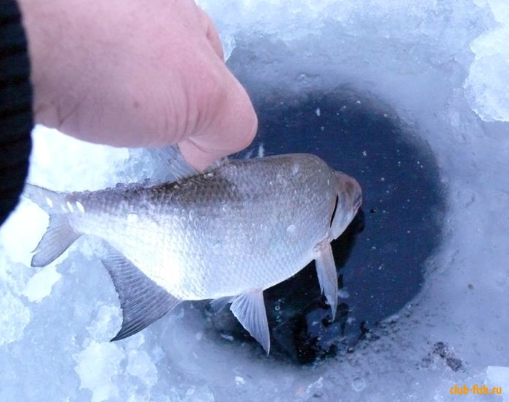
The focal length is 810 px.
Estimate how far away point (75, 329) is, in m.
0.438
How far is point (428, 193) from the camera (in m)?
0.447
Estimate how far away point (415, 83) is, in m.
0.462
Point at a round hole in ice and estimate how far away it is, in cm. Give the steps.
Position in the image: (374, 230)
Edge pixels: (335, 354), (363, 94)
Size in pixels = sqrt((363 - 335)^2 + (354 - 94)^2) = 262 px
True size ≈ 14.5 cm
Distance = focal length * true size / size in pixels = 810 * 14.5 / 262 = 44.8 cm
